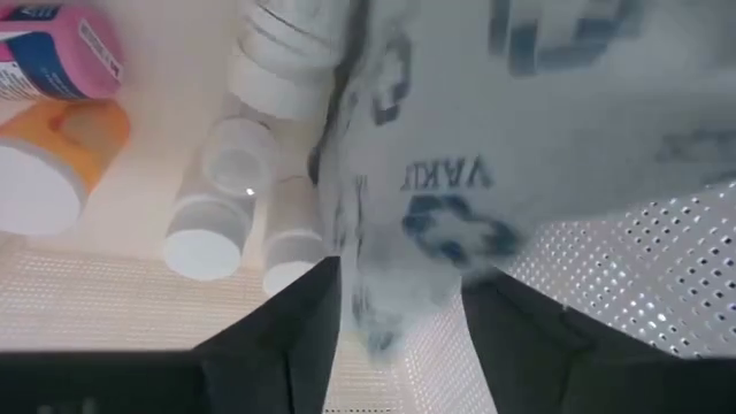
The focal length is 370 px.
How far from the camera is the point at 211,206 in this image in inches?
7.51

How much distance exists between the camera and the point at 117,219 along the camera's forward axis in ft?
0.819

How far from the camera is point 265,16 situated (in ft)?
0.562

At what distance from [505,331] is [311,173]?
186 mm

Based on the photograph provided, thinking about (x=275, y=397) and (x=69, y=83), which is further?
(x=69, y=83)

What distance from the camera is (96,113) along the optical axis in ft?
0.634

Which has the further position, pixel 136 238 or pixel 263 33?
pixel 136 238

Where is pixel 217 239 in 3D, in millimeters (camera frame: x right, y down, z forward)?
(-72, 17, 180)

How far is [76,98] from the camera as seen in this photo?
0.182 metres

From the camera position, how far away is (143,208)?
24.7 cm

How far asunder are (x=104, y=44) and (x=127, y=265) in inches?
6.54

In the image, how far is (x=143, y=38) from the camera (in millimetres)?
180

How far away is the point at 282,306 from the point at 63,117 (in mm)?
186

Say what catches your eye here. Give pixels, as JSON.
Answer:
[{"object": "grey-white soft pack", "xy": [483, 138]}]

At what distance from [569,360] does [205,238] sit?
0.541 ft

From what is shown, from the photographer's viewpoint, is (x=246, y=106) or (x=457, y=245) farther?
(x=246, y=106)

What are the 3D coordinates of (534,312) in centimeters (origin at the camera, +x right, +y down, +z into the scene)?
(3.0, 1.9, 6.6)

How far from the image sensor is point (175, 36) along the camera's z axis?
0.181 m
